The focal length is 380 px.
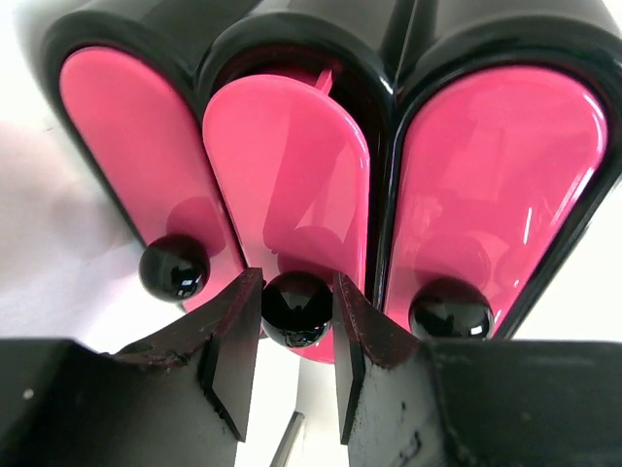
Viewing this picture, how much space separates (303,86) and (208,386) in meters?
0.076

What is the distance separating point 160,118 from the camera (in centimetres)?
12.6

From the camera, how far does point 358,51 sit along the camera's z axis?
0.318ft

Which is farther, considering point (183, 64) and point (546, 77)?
point (183, 64)

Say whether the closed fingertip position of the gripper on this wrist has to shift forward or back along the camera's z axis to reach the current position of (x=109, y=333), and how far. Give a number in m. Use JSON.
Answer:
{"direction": "forward", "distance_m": 0.029}

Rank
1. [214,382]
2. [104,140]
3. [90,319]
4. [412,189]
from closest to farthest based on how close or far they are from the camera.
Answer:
[214,382] < [412,189] < [104,140] < [90,319]

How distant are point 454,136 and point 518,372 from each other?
0.273 feet

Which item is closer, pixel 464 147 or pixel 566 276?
pixel 464 147

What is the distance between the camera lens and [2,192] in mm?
121

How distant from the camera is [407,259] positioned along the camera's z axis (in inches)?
5.55

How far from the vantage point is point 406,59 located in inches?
3.92

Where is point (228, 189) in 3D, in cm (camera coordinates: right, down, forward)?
(-2.9, -1.7, 13.5)

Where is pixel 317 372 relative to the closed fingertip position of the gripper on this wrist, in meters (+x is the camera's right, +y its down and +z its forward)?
(0.017, 0.221, 0.523)

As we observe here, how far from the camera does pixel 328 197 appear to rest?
12.6 centimetres

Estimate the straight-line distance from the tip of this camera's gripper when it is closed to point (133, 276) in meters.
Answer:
0.092

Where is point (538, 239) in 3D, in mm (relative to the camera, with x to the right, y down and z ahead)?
(73, 1, 121)

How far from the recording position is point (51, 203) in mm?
139

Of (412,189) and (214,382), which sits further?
(412,189)

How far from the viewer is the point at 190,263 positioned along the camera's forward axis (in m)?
0.163

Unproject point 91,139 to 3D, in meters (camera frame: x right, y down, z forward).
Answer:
(-0.081, -0.036, 0.141)

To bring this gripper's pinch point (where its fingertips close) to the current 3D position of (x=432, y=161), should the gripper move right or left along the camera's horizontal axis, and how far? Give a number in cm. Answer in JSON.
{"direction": "right", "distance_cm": 4.1}

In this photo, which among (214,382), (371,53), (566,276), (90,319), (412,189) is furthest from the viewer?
(566,276)

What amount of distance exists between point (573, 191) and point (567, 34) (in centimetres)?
4.3

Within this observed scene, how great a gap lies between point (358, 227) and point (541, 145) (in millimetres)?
59

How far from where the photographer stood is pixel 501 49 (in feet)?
0.284

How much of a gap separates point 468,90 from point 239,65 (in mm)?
62

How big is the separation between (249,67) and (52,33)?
0.065 meters
